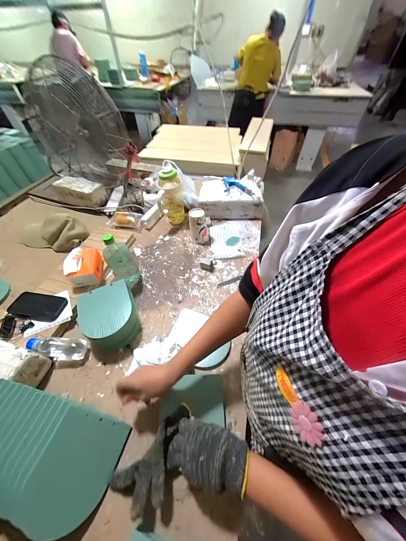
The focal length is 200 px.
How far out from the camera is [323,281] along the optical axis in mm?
208

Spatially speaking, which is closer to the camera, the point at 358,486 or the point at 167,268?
the point at 358,486

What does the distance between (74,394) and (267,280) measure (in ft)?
1.879

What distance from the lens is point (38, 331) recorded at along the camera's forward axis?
24.03 inches

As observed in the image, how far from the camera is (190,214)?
0.799 meters

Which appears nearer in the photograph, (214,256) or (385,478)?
(385,478)

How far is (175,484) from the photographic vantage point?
0.407 metres

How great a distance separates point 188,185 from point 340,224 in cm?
96.1

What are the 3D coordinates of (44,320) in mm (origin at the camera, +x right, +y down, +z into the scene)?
(-488, 156, 628)

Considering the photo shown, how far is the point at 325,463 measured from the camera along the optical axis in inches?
7.98

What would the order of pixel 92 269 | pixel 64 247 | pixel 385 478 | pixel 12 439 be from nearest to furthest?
pixel 385 478, pixel 12 439, pixel 92 269, pixel 64 247

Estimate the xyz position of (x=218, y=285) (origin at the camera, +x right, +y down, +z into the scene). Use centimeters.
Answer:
(5.3, 5.2, 71.8)

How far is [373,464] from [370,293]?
0.143 meters

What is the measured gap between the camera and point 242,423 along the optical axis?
460 mm

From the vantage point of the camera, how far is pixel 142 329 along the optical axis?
0.634m

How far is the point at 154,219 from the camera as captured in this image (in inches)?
38.85

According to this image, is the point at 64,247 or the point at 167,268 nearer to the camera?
the point at 167,268

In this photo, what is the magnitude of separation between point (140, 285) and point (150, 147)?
72.90 inches

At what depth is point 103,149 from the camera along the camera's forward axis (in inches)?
45.70

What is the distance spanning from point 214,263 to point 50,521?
2.290 feet

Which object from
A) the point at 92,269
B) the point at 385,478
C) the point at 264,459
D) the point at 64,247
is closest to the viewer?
the point at 385,478

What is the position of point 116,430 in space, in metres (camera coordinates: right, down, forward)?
(-0.188, 0.349, 0.443)

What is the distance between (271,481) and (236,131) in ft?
8.924
